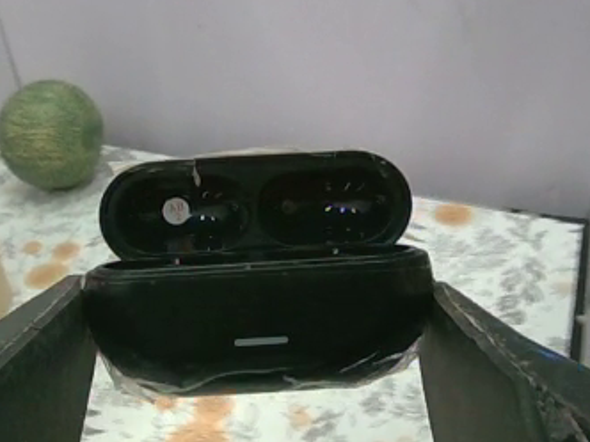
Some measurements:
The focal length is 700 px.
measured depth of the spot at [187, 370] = 127 mm
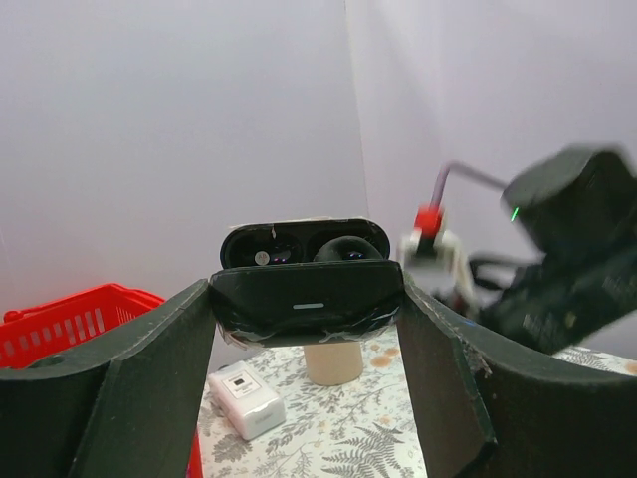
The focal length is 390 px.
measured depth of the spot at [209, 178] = 783 mm
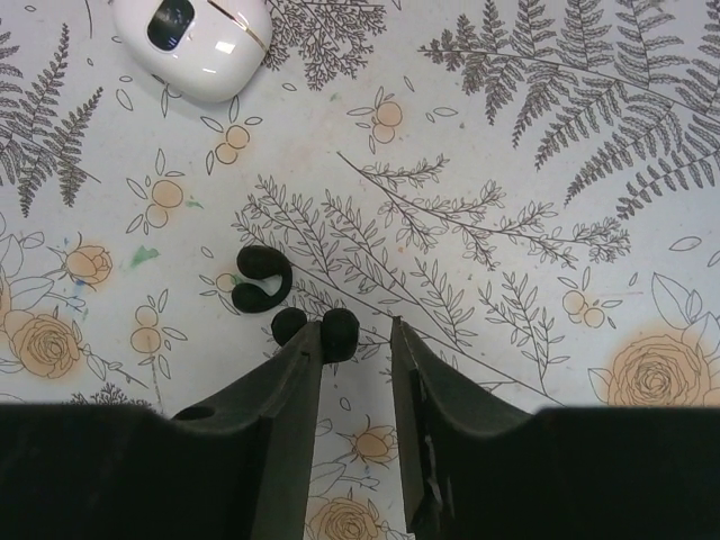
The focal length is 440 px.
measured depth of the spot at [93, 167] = 178 mm
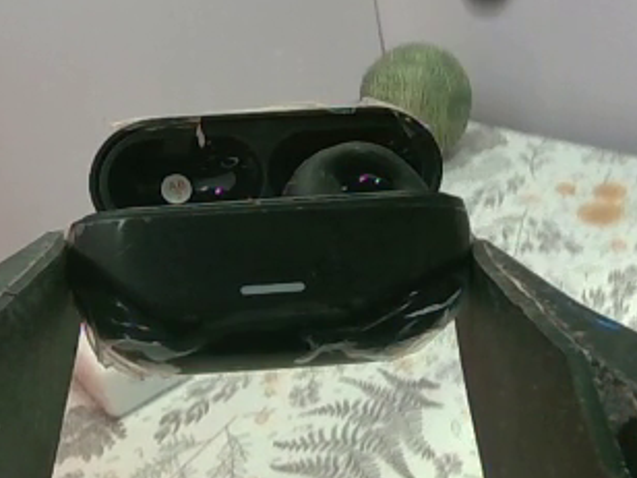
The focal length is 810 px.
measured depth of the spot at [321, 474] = 521 mm
